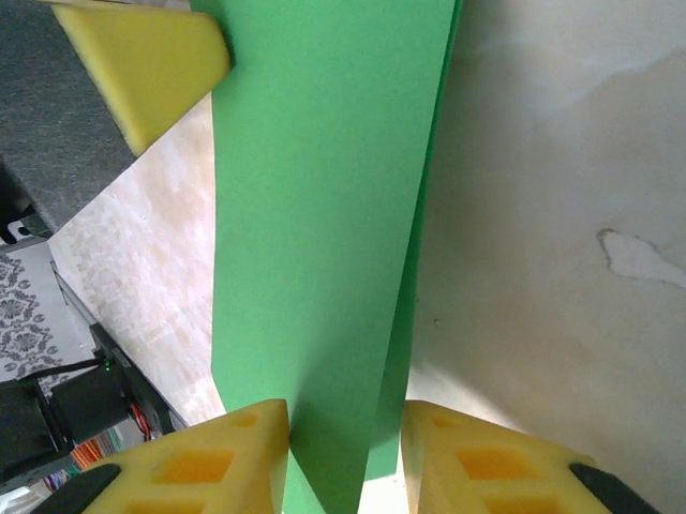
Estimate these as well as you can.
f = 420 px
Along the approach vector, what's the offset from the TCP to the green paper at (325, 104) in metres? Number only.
0.033
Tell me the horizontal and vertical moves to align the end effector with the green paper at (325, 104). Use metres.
left by 0.005, up by 0.063
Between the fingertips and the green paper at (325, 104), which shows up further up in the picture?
the green paper at (325, 104)
